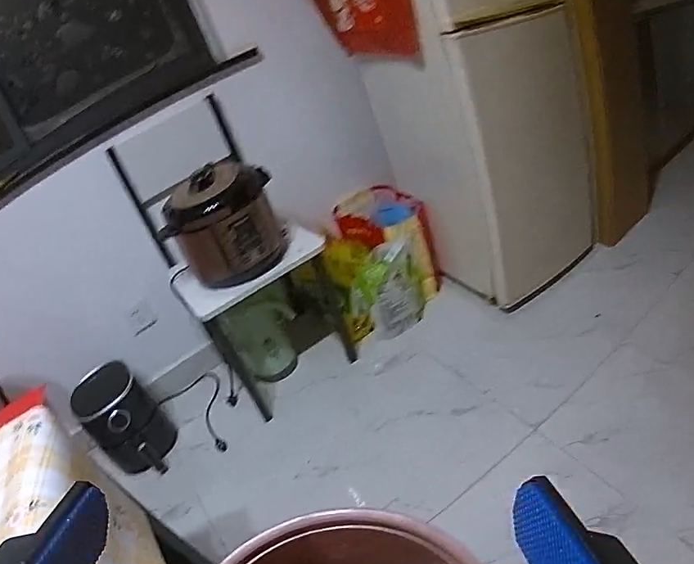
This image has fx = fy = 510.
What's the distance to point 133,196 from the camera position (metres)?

1.39

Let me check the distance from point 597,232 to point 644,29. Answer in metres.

0.88

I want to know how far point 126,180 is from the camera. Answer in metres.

1.36

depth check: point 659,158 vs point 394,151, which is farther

point 659,158

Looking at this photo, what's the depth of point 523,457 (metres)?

1.11

